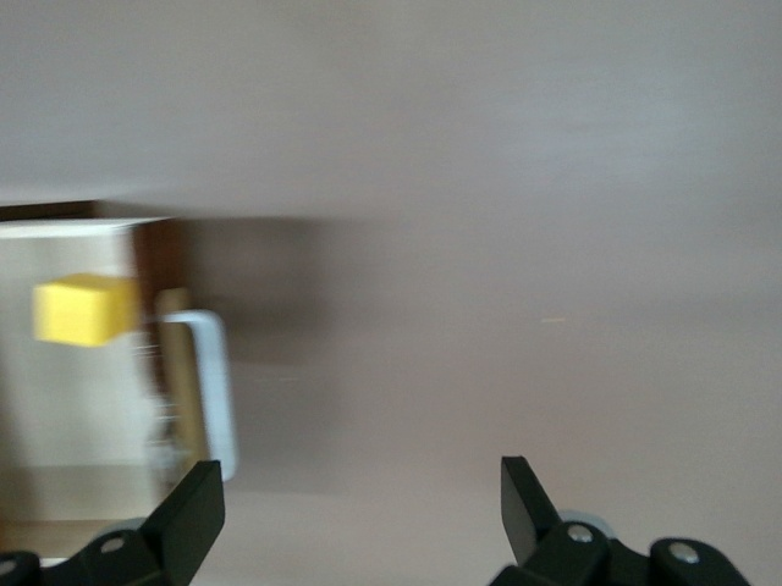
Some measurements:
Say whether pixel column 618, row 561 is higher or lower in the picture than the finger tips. In the picture, pixel column 618, row 561 appears lower than the finger tips.
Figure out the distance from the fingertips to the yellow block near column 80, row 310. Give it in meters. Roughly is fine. Distance is 0.37 m.
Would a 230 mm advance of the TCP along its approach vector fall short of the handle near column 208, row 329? Yes.
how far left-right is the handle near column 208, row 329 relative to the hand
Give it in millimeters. About 178 mm left, I think.
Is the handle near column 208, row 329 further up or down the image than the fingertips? The handle near column 208, row 329 is further up in the image.
